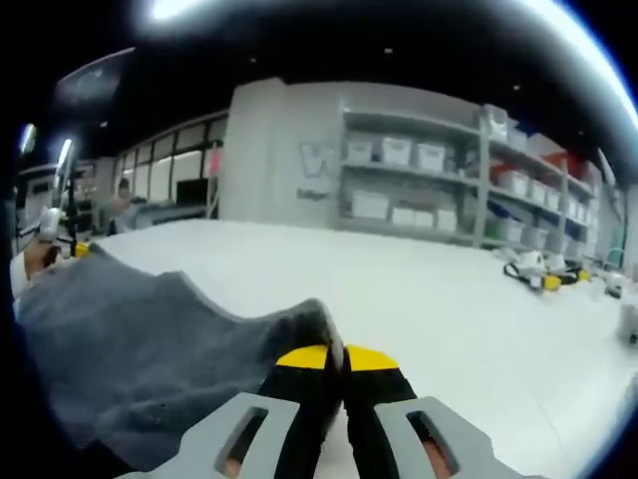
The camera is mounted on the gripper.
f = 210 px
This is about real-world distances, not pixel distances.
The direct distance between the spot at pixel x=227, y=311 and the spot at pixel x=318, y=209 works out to 96.5 in.
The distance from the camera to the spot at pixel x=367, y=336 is 8.3 in.
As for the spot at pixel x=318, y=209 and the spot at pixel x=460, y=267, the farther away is the spot at pixel x=318, y=209.
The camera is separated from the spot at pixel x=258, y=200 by 103.9 in.
